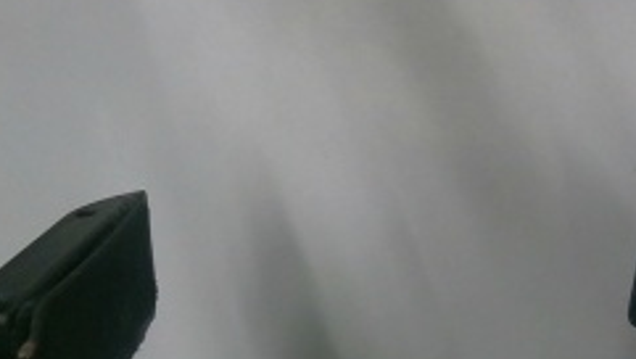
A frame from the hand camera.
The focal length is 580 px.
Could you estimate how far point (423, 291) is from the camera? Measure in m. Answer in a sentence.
It's about 0.153 m away.

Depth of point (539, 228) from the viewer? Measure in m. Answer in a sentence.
Its depth is about 0.156 m.

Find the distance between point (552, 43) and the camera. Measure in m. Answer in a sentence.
It's 0.171 m away.

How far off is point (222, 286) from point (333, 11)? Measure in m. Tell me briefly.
About 0.088 m apart.

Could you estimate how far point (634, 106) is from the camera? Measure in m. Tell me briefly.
Roughly 0.165 m from the viewpoint.

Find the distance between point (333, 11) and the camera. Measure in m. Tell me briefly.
0.176 m.

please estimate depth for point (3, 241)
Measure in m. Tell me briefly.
About 0.160 m from the camera.

